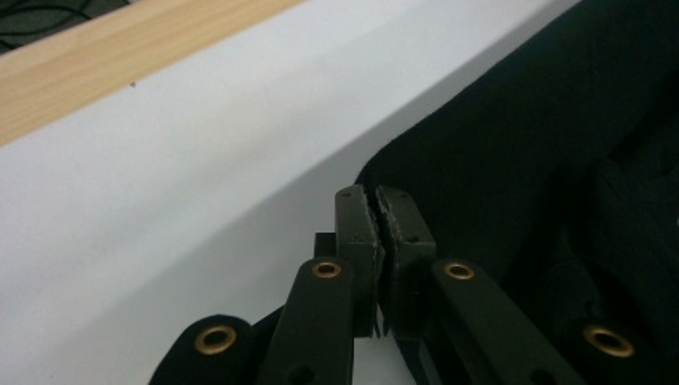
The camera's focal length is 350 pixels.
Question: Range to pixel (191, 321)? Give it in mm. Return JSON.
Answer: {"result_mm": 178}

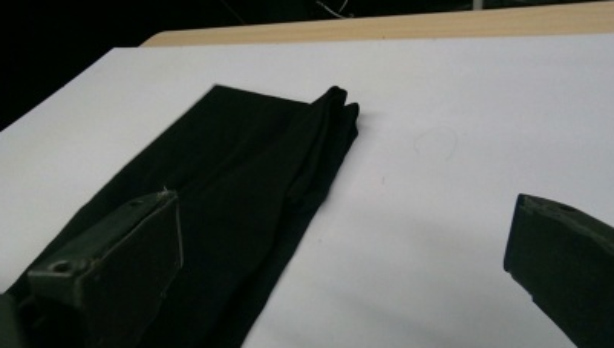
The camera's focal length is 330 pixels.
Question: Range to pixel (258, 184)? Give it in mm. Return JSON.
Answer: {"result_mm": 261}

